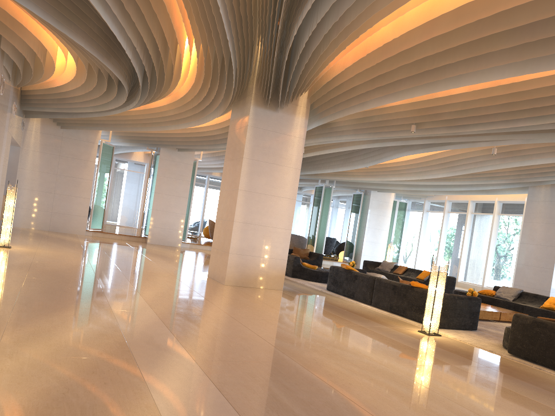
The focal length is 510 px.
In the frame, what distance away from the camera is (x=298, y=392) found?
3.85 m

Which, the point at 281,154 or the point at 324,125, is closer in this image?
the point at 281,154

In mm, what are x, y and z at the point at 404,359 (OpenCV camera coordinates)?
(1411, 1690, 5502)

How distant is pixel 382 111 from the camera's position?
10294mm

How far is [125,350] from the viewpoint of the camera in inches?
173

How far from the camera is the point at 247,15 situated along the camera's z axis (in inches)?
278

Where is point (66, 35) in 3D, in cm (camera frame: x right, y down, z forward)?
(-309, -252, 777)

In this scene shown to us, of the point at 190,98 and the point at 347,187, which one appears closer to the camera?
the point at 190,98

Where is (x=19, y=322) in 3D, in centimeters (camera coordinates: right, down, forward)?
(-244, 109, 487)

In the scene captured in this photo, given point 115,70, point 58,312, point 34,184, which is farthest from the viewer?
point 34,184

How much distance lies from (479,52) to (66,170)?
49.9ft

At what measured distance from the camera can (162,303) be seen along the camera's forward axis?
689 cm

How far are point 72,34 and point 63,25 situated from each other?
243 millimetres

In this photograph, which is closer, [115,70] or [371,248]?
[115,70]

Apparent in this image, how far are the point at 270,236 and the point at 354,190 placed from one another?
13.8m

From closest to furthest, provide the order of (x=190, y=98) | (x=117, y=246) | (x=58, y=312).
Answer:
(x=58, y=312)
(x=190, y=98)
(x=117, y=246)

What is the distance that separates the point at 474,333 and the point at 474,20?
192 inches

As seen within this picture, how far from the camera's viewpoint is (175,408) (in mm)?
3204

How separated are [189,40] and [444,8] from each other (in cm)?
433

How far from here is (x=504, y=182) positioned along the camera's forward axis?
14386mm

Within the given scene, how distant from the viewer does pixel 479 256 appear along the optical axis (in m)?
19.4

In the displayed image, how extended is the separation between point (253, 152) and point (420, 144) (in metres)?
4.22

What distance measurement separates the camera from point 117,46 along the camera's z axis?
8728 millimetres
